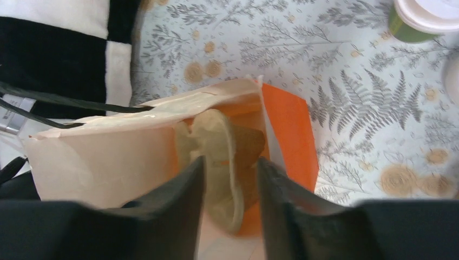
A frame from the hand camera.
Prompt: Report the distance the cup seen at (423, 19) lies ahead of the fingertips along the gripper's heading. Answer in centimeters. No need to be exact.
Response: Around 13 cm forward.

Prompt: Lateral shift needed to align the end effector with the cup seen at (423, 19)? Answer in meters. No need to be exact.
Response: 0.17 m to the right or so.

